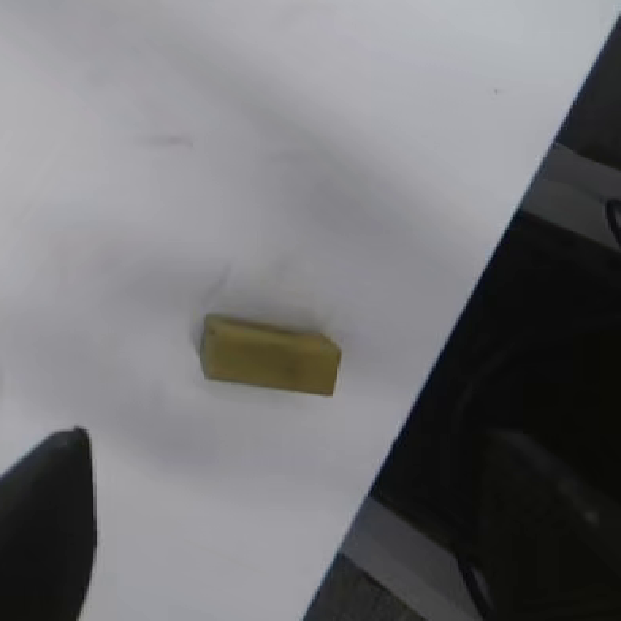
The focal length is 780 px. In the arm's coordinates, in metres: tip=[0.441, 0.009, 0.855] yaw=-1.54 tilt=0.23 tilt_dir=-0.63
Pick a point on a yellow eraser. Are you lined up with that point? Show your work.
Yellow eraser: pixel (270, 355)
Going straight down, the gripper lands at: (239, 357)
Offset right in the image: about 0.008 m
Offset up in the image: about 0.001 m
Image right, in the arm's axes = (cos(yaw), sin(yaw)) = (cos(-1.54), sin(-1.54)) = (0.031, -1.000)
Image up, in the arm's axes = (-sin(yaw), cos(yaw)) = (1.000, 0.031)
Move = offset right * image right + offset up * image up = 0.008 * (0.031, -1.000) + 0.001 * (1.000, 0.031) = (0.001, -0.008) m
Target = tip + move = (0.441, 0.009) + (0.001, -0.008) = (0.442, 0.001) m
Length of the move = sqrt(0.001^2 + (-0.008)^2) = 0.008 m
Lined up (within 0.02 m)? 0.008 < 0.02, so yes
